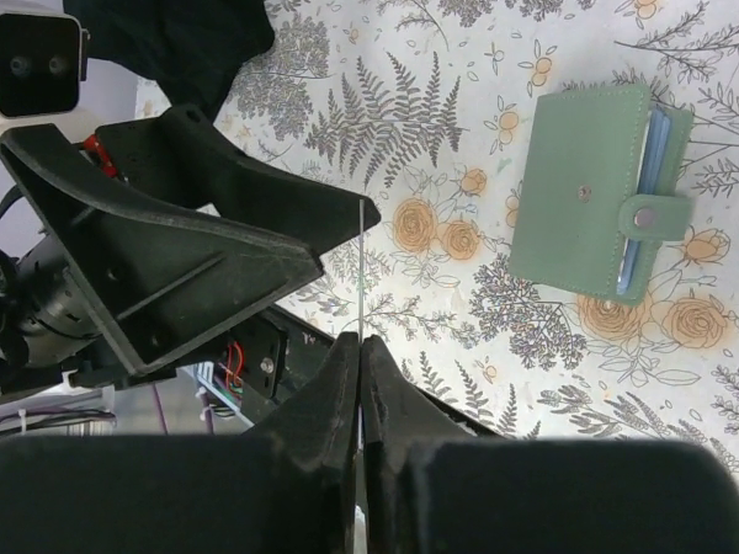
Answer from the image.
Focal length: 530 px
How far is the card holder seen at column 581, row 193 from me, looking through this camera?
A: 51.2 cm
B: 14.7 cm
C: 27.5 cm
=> C
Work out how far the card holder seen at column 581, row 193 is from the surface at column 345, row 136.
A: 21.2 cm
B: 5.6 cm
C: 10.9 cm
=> A
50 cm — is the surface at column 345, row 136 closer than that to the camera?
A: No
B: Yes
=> B
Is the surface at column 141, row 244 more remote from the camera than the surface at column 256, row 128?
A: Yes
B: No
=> B
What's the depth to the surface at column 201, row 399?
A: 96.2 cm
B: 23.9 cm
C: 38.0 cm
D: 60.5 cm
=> D
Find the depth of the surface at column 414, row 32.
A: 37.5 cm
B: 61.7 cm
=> A
